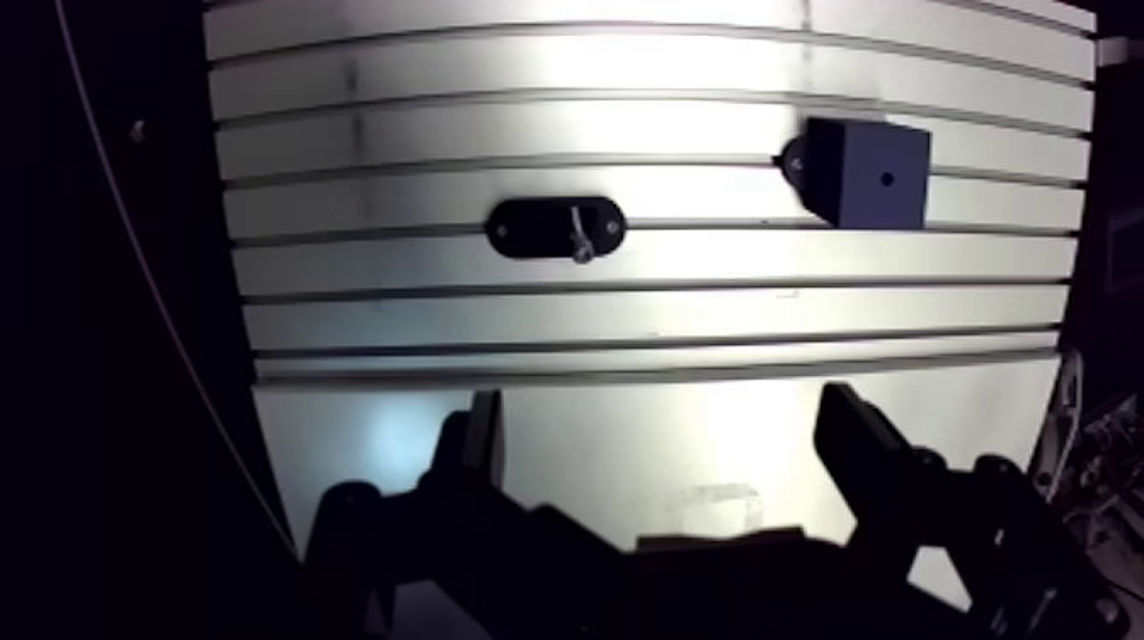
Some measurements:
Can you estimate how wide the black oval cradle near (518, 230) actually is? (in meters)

0.045 m

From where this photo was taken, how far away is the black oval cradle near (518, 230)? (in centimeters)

48.1 cm

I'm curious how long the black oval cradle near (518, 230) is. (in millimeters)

108 mm

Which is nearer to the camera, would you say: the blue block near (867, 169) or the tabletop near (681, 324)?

the blue block

